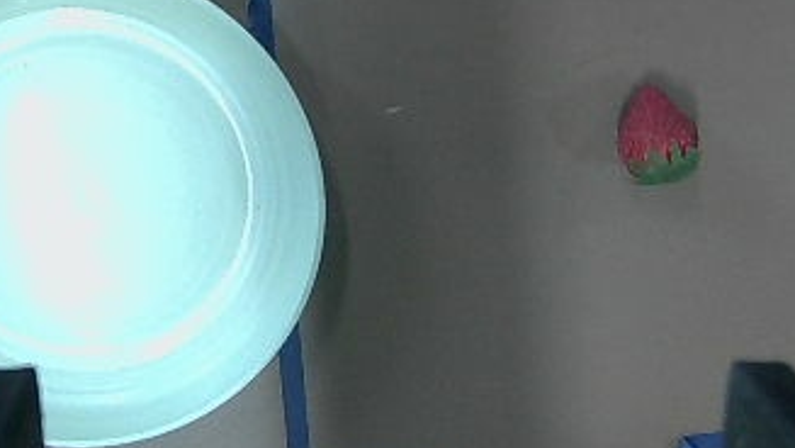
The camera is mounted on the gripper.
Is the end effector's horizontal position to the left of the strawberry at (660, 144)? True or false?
True.
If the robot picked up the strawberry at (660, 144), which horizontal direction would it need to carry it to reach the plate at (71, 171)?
Left.
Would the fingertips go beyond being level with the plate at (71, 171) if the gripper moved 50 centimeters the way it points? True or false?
True.
